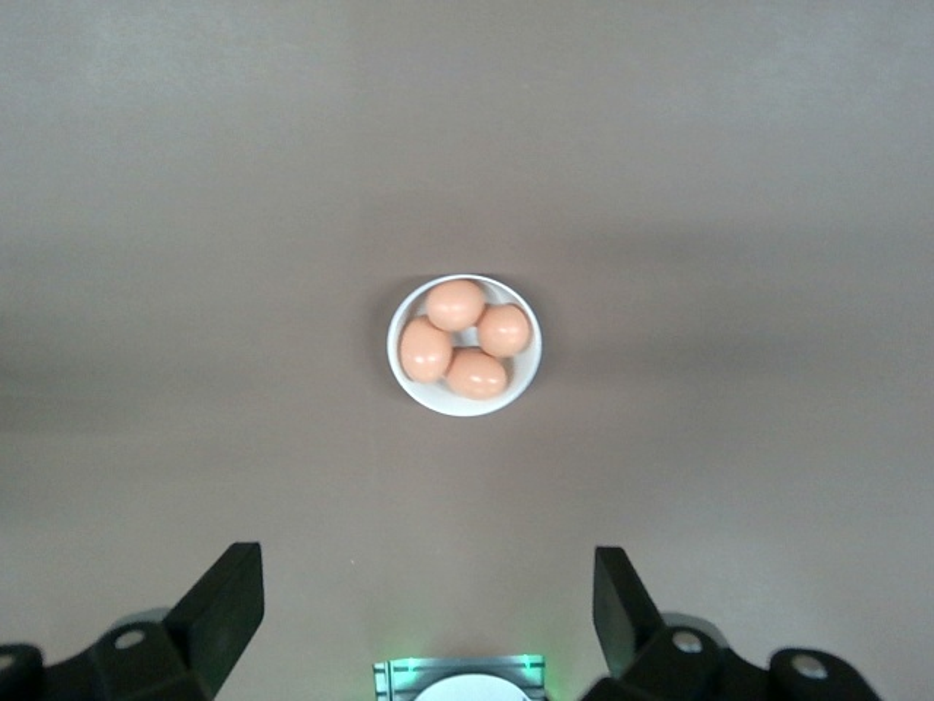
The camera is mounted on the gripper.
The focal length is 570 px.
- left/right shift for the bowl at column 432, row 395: 1.8 cm left
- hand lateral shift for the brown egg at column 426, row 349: 2.1 cm left
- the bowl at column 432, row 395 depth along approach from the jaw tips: 30.9 cm
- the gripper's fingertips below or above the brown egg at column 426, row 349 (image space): below
